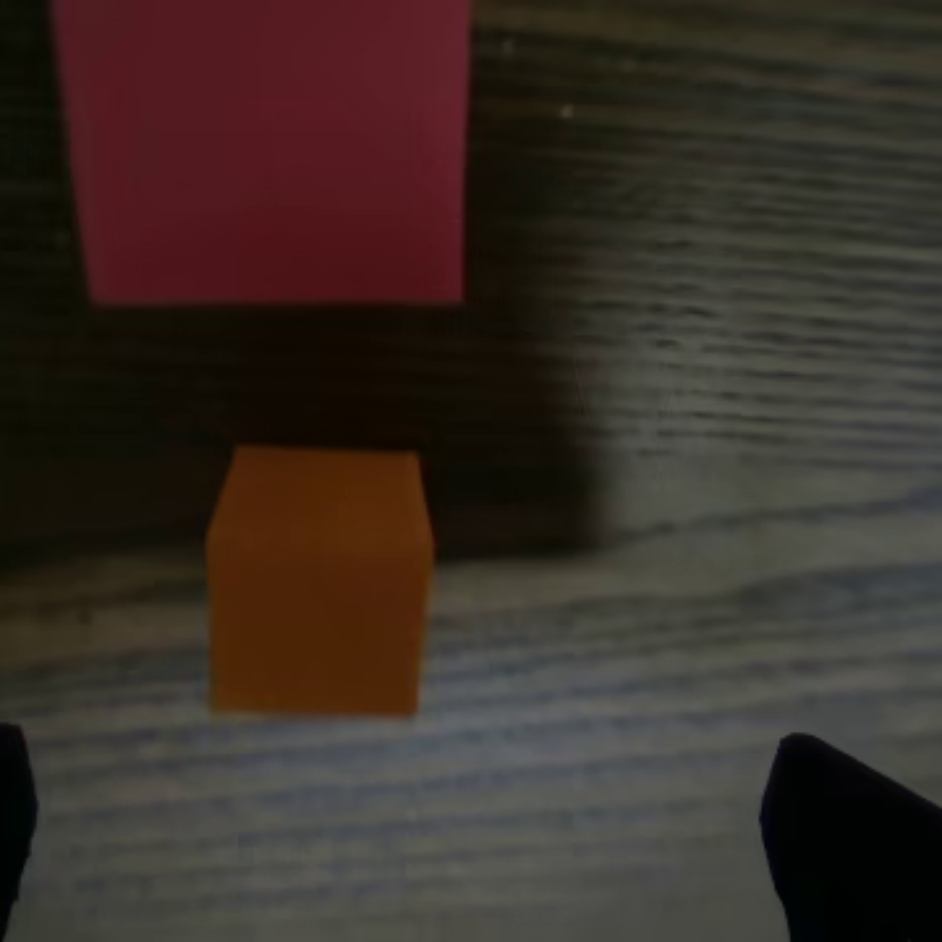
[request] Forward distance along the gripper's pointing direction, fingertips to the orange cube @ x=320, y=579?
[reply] 0.4 inches
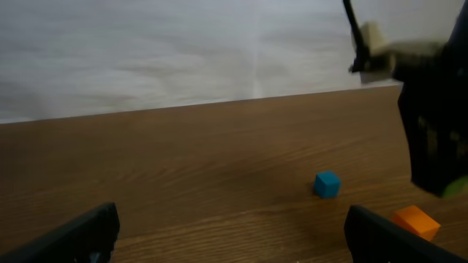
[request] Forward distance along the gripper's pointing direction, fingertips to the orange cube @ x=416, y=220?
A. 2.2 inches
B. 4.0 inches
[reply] B.
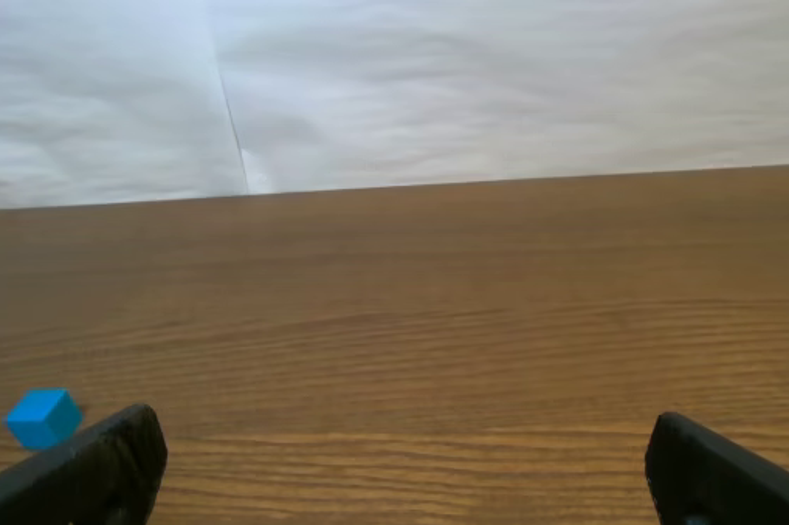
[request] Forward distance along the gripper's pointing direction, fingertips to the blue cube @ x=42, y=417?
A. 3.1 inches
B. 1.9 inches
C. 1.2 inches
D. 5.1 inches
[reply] D.
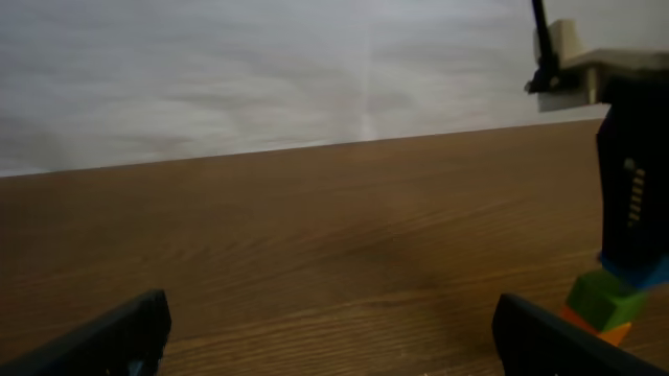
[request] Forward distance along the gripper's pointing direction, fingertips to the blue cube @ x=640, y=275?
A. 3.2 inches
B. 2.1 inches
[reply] A.
